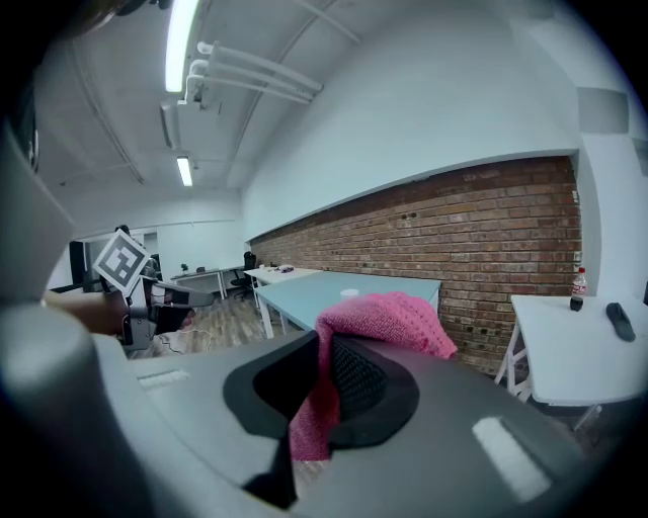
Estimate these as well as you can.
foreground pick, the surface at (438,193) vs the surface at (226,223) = surface at (438,193)
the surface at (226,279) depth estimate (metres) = 4.05
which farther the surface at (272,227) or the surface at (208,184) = surface at (208,184)
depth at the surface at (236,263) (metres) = 4.35
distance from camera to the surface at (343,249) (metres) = 1.49
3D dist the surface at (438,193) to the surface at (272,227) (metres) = 2.37
